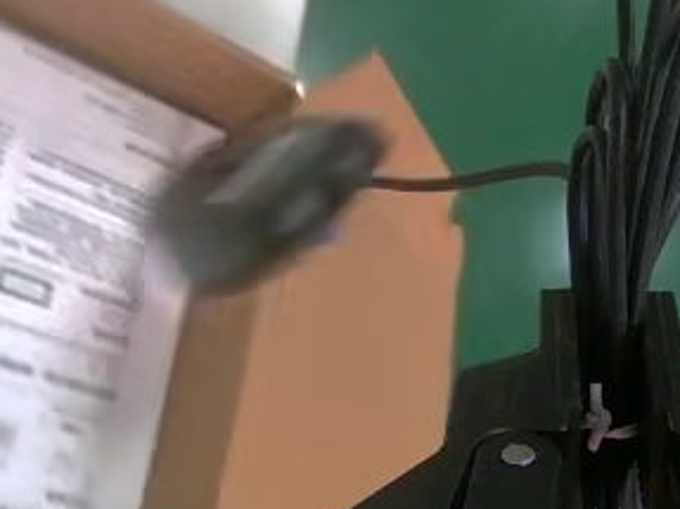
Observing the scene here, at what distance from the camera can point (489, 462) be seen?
0.366 ft

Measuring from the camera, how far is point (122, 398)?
40.8 centimetres

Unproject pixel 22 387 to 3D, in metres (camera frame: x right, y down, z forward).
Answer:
(-0.109, 0.048, 0.392)

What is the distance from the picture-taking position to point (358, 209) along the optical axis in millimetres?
470

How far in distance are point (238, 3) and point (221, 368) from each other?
0.601 ft

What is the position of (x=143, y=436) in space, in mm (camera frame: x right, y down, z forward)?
(-72, 69, 408)

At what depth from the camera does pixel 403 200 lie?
50.3 cm

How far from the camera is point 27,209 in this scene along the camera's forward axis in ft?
1.359

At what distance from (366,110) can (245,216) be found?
0.097 meters

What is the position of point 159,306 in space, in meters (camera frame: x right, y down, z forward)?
(-0.068, 0.021, 0.426)

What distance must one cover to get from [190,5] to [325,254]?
0.128 m

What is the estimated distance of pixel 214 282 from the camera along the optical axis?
0.411 metres

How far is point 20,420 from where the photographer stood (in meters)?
0.389

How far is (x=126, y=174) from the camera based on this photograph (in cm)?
43.7

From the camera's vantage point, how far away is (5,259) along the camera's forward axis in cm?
40.5
